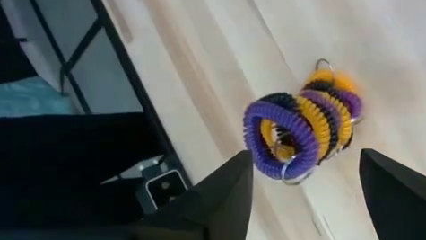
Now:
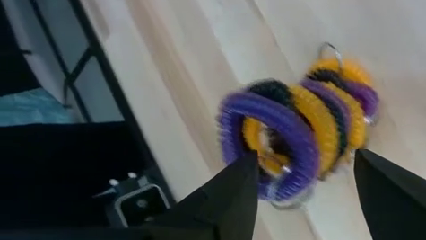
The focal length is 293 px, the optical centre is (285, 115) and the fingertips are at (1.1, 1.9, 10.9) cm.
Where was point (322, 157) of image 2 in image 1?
[319, 149]
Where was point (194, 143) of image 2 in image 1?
[208, 133]
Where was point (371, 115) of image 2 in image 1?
[356, 116]
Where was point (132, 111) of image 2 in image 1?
[151, 102]
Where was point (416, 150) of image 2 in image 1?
[390, 142]
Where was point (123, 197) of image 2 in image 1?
[150, 180]
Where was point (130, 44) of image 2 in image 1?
[152, 48]
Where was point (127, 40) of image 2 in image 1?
[150, 45]
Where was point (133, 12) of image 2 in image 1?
[155, 21]
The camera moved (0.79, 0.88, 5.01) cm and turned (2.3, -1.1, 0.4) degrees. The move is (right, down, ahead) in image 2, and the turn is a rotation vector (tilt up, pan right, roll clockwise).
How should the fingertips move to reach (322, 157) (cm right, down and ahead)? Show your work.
In image 1: (319, 149)
Lens distortion: small
Corrected for the turn = (319, 149) rotated by (-2.3, 1.1, -0.4) degrees = (325, 161)
Parallax in y = 161 − 157 = 4 px, too small to triangulate
Depth by eye ≈ 12.0 cm
Right of the camera = (x − centre x) × depth ÷ focal length = (322 − 285) × 12.0 ÷ 293 = 1.5 cm
Down from the camera = (y − centre y) × depth ÷ focal length = (157 − 115) × 12.0 ÷ 293 = 1.7 cm
From the fingertips = (right, down, depth) − fingertips = (1.5, 1.7, 12.0) − (1.1, 1.9, 10.9) = (0.4, -0.2, 1.1) cm
Between the fingers? maybe
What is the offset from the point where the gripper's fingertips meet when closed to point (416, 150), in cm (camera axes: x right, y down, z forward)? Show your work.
In image 1: (390, 142)
Lens distortion: small
Corrected for the turn = (390, 142) rotated by (-2.3, 1.1, -0.4) degrees = (397, 153)
Parallax in x = 397 − 416 = -19 px
Pixels from centre = 397 − 285 = 112 px
Depth = (focal length × move right − pixels from centre × move ahead) ÷ parallax = (293 × 0.79 − 112 × 5.01) ÷ (-19) = (231.47 − 561.12) ÷ (-19) = -329.65 ÷ (-19) = 17.3 cm
Right of the camera = (x − centre x) × depth ÷ focal length = (416 − 285) × 17.3 ÷ 293 = 7.7 cm
Down from the camera = (y − centre y) × depth ÷ focal length = (150 − 115) × 17.3 ÷ 293 = 2.1 cm
From the fingertips = (right, down, depth) − fingertips = (7.7, 2.1, 17.3) − (1.1, 1.9, 10.9) = (6.6, 0.2, 6.4) cm
Between the fingers? no
